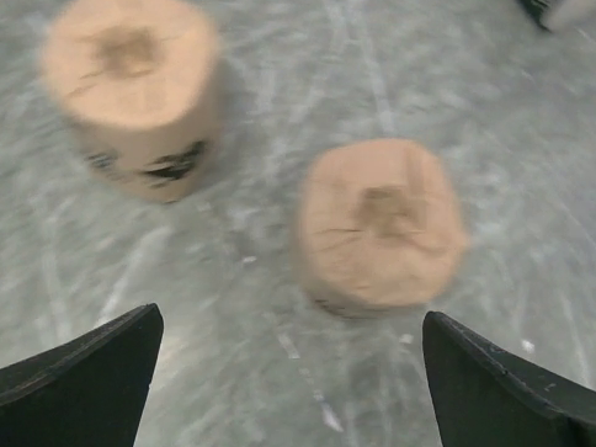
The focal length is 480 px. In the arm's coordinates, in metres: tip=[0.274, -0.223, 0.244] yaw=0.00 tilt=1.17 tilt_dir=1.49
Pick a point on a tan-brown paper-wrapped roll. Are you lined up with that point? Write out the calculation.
Tan-brown paper-wrapped roll: at (131, 56)
Where the gripper would land, going straight down: (251, 369)
Gap right in the image ≈ -0.087 m
Gap up in the image ≈ 0.181 m
Image right, in the arm's axes = (cos(yaw), sin(yaw)) = (cos(0.00), sin(0.00)) = (1.000, 0.000)
Image up, in the arm's axes = (-sin(yaw), cos(yaw)) = (0.000, 1.000)
Move = gap right × image right + gap up × image up = -0.087 × (1.000, 0.000) + 0.181 × (0.000, 1.000) = (-0.087, 0.181) m
Goal = tip + move = (0.274, -0.223) + (-0.087, 0.181) = (0.187, -0.042) m
Distance to move = √((-0.087)² + 0.181²) = 0.201 m
Lined up (within 0.02 m)? 0.201 ≥ 0.02, so no
